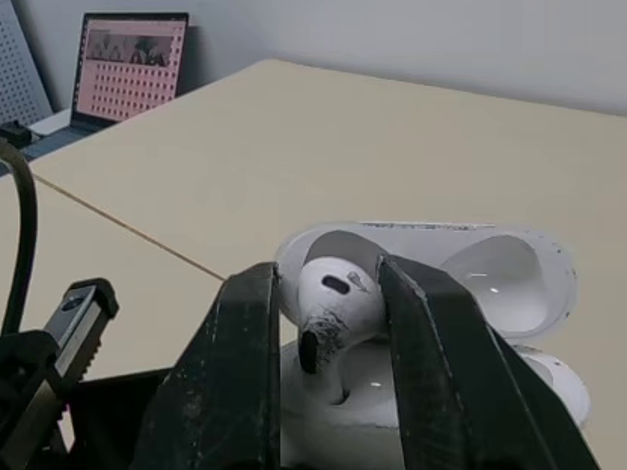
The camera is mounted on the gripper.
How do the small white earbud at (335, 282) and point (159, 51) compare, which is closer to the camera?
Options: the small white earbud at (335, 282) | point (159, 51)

the small white earbud at (335, 282)

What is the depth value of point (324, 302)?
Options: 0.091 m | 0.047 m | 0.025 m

0.091 m

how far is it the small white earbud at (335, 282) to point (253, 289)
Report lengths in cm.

1.7 cm

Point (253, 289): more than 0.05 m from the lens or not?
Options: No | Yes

Yes

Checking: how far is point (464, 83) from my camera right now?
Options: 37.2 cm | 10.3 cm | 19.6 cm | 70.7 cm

70.7 cm

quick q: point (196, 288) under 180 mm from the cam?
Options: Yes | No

No

